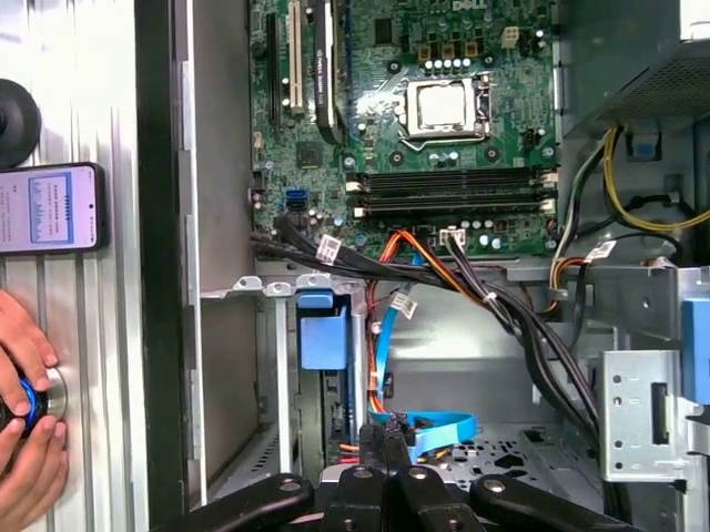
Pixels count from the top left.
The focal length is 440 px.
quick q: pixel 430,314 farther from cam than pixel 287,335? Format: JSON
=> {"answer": true}
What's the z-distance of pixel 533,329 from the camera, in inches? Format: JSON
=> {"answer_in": 10.6}
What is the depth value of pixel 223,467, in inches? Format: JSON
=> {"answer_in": 11.1}
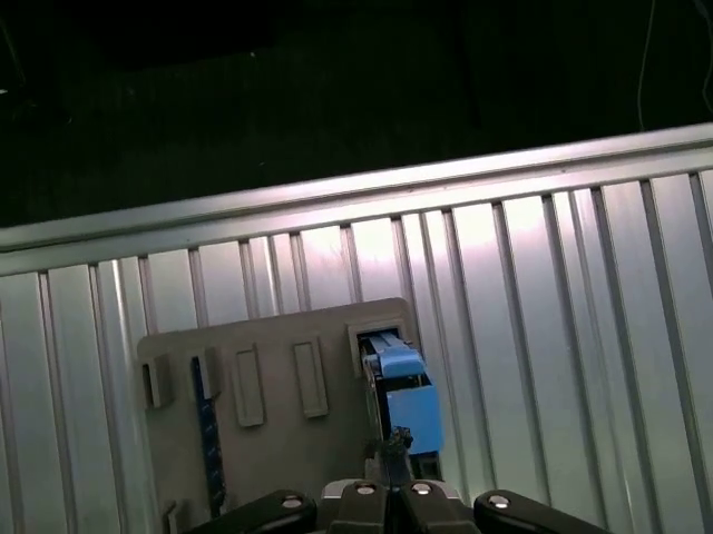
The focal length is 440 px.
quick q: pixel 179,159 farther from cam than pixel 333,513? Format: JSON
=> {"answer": true}
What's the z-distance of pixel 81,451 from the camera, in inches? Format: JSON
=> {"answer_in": 13.0}
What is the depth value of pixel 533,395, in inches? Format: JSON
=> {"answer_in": 13.2}
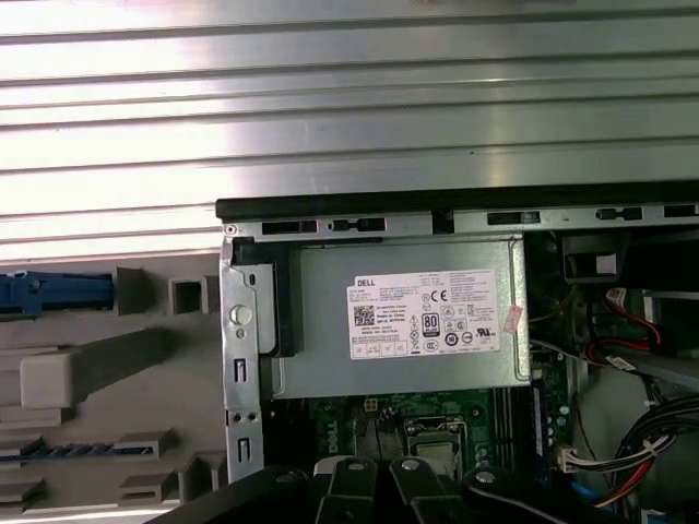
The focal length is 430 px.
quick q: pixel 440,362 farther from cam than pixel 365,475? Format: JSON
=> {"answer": true}
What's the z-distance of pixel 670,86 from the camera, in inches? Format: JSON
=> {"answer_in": 15.4}
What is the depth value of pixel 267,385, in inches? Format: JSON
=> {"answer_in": 8.6}
